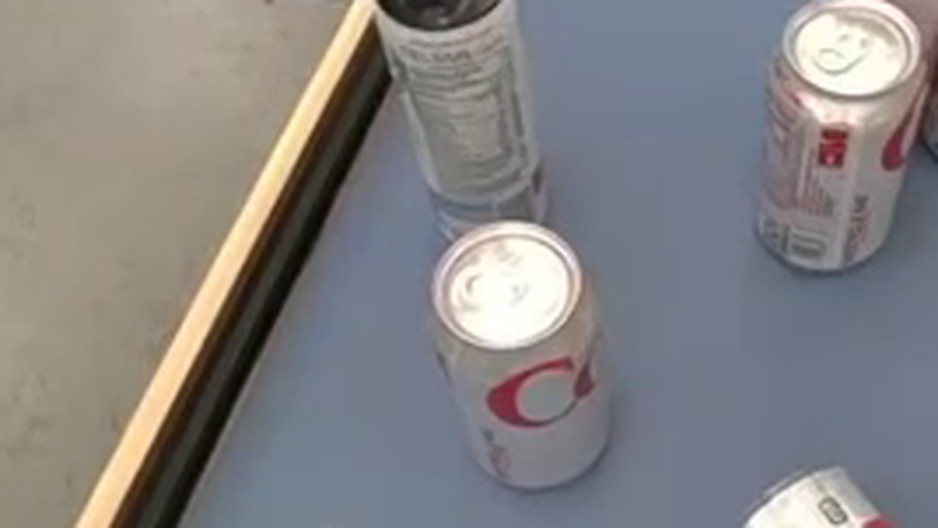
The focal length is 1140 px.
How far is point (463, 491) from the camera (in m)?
0.510
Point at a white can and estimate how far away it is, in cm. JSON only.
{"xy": [516, 305], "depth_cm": 41.8}
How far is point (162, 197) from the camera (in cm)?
162.7
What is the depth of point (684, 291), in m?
0.557
